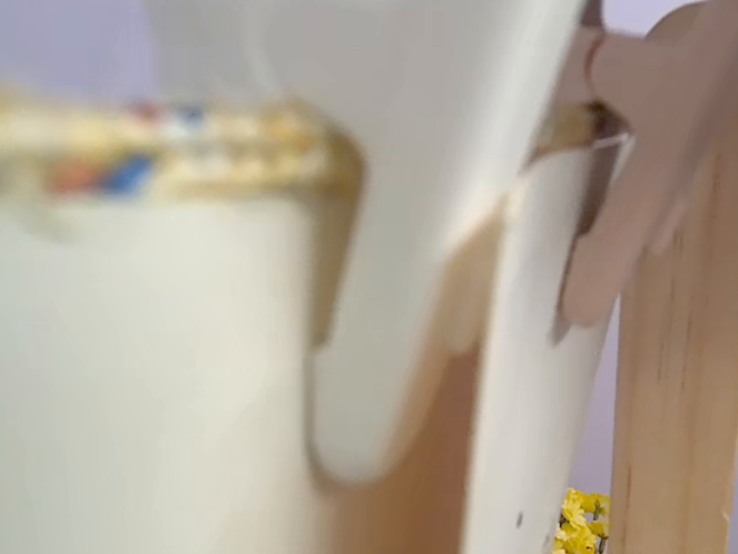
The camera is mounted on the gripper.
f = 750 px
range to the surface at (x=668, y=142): 81 mm
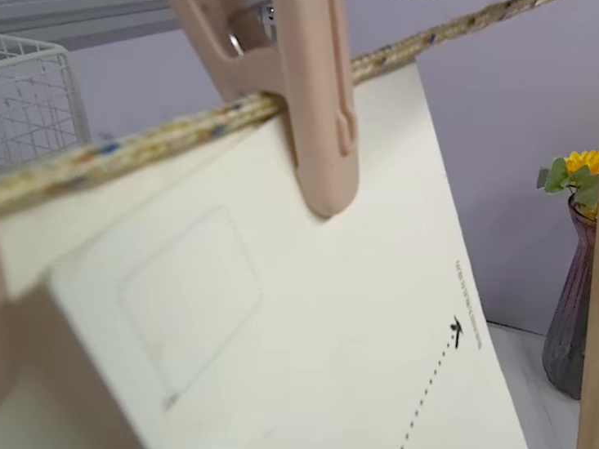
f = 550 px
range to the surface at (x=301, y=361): 92 mm
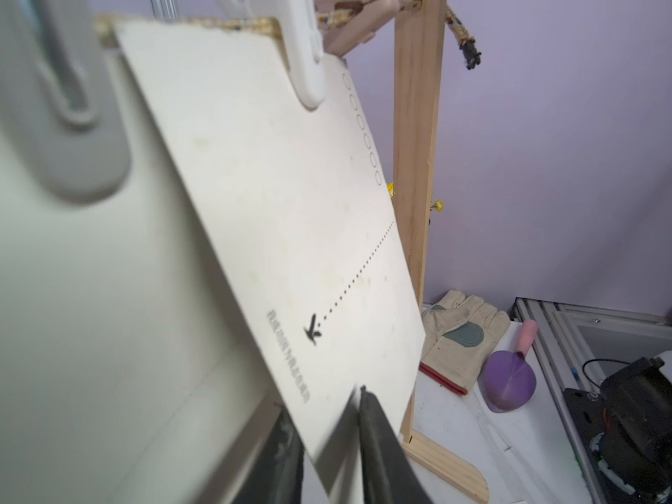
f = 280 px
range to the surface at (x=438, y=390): 458 mm
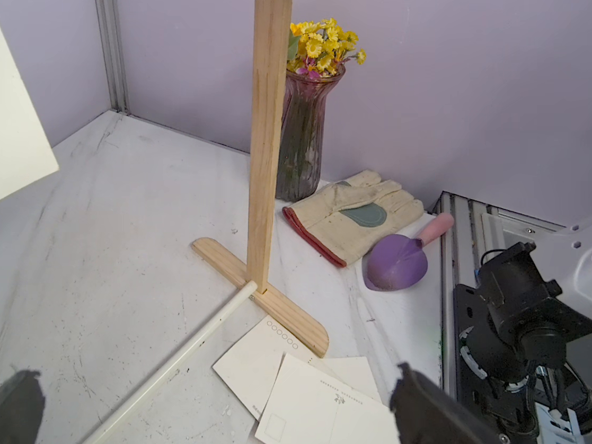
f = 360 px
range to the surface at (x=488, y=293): 434 mm
